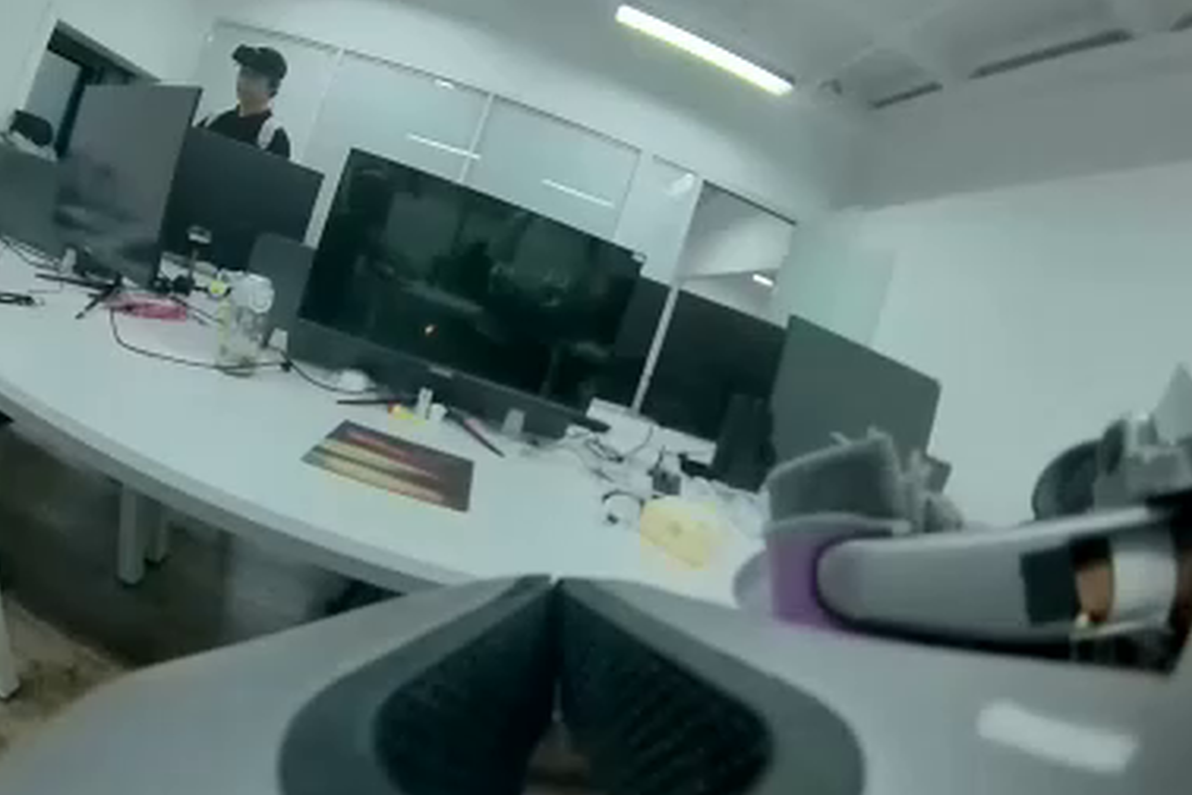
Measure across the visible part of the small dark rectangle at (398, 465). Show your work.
Real span ≈ 22.9 cm
Edges: (325, 441), (469, 489)
Apparent span = √((469 − 325)² + (489 − 441)²) = 152 px
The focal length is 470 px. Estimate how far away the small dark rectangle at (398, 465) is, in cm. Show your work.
Distance from the camera = focal length × real span / apparent span = 470 × 22.9 / 152 = 70.8 cm
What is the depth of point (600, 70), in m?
3.398
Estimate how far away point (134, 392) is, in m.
0.552
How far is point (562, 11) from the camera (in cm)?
330.7
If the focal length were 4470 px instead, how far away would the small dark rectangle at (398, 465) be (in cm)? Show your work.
Distance from the camera = focal length × real span / apparent span = 4470 × 22.9 / 152 = 673.4 cm
